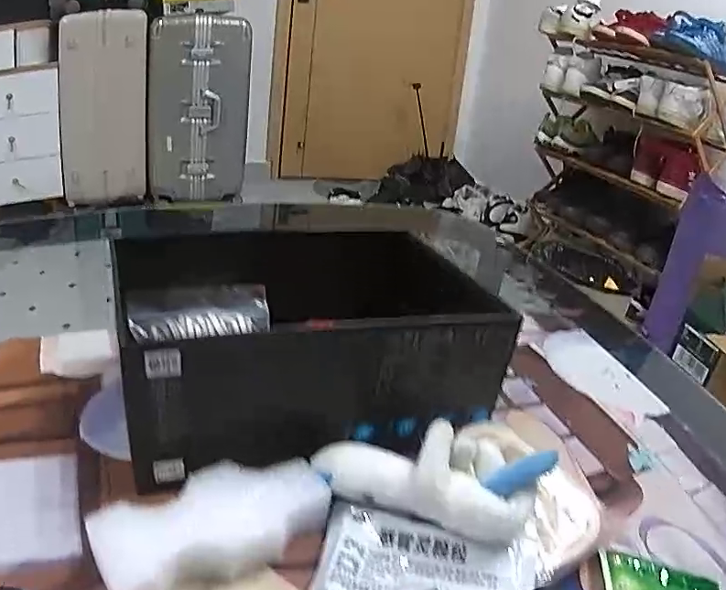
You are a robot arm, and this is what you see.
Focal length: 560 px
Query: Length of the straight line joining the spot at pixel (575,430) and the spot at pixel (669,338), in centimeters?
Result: 132.3
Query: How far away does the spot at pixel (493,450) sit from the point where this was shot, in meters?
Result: 0.215
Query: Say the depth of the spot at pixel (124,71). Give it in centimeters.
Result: 169.3
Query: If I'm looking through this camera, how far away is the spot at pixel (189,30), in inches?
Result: 67.0
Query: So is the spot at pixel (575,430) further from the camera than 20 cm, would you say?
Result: Yes.
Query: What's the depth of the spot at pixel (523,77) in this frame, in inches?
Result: 93.5
